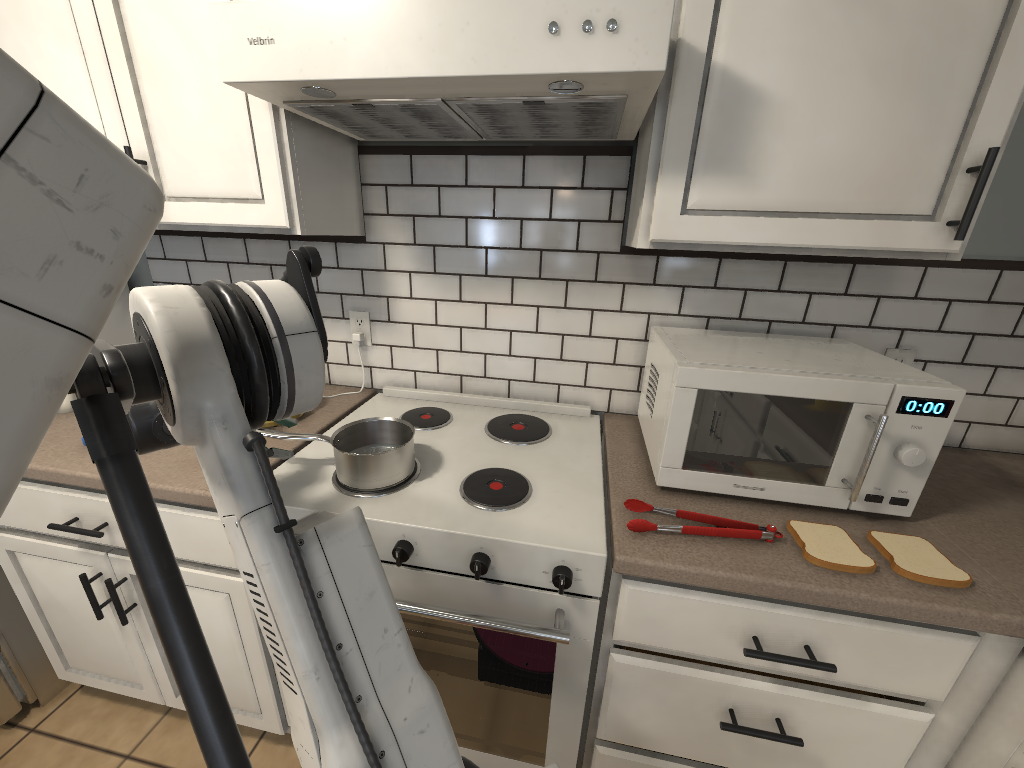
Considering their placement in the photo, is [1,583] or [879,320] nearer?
[879,320]

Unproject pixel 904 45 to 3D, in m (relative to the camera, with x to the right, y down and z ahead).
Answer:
(0.631, -0.544, 0.652)

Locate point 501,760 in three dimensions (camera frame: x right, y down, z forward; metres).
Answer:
(-0.025, 0.888, 0.957)

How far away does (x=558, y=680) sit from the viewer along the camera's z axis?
0.83 m

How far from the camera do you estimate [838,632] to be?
27.17 inches

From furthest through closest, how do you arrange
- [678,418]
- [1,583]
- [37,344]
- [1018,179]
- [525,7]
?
1. [1,583]
2. [1018,179]
3. [678,418]
4. [525,7]
5. [37,344]

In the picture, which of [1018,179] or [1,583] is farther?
[1,583]

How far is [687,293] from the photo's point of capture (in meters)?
1.12

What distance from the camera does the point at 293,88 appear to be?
730 mm

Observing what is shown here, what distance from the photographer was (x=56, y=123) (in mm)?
101

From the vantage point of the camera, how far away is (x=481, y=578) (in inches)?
31.35

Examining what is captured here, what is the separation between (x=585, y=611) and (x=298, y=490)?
63.3cm

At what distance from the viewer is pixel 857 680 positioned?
716mm

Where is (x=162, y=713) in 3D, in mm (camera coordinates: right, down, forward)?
(-1090, 1028, 1266)

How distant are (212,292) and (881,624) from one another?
3.349 feet

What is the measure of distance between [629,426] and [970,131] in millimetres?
861

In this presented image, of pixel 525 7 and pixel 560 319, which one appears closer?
pixel 525 7

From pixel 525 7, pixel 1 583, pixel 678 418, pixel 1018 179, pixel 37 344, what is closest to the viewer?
pixel 37 344

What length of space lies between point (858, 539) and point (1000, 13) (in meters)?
0.88

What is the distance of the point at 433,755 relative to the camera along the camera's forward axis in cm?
28.8

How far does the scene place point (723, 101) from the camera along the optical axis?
28.25 inches

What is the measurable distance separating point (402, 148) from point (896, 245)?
1.15m

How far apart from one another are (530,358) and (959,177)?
0.95 metres
